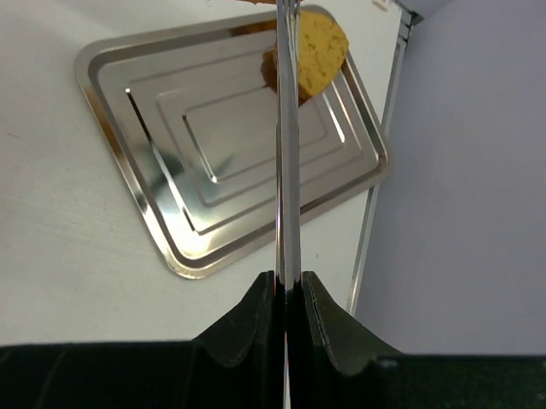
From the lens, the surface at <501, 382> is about 3.1 cm away.
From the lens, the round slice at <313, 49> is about 48.6 cm away.
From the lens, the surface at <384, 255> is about 52.3 cm away.
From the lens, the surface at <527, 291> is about 34.3 cm away.
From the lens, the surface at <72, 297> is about 35.1 cm away.
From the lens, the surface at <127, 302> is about 37.1 cm away.
